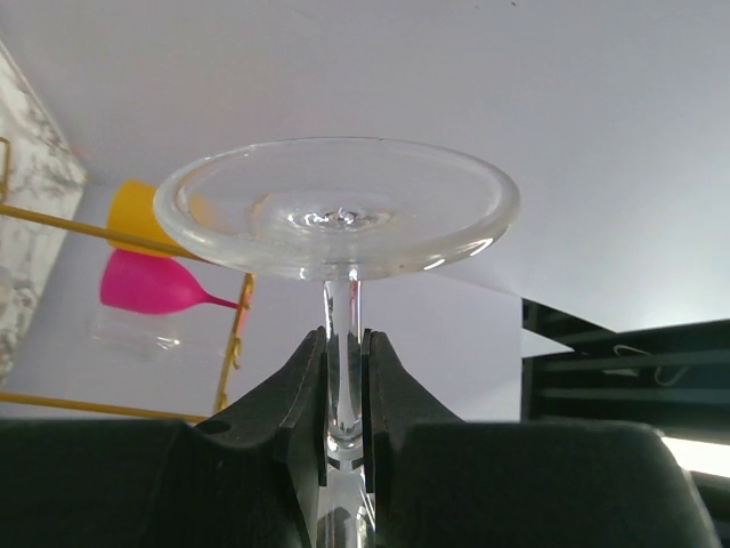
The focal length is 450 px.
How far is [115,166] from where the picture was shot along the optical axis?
77.5cm

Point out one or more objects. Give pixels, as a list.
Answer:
- stem (342, 365)
- foot disc (337, 211)

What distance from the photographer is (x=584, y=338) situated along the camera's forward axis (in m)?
2.387

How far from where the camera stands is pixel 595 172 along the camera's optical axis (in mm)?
554

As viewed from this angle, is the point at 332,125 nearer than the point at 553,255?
Yes

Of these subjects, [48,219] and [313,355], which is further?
[48,219]

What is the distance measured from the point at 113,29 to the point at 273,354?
576 millimetres

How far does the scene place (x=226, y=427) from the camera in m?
0.069

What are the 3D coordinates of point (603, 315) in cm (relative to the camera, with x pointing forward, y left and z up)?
(107.3, -56.8, -8.7)

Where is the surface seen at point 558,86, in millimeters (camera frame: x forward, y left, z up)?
(441, -189, 192)

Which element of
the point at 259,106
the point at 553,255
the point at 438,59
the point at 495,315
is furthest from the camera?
the point at 495,315

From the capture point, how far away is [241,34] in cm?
45.2

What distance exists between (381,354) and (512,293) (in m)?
0.984

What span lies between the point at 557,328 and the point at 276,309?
2.146 meters

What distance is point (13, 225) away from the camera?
615 millimetres

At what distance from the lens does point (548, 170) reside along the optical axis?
0.568 metres

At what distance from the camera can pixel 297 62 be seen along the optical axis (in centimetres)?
47.5

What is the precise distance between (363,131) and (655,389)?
1.992 m
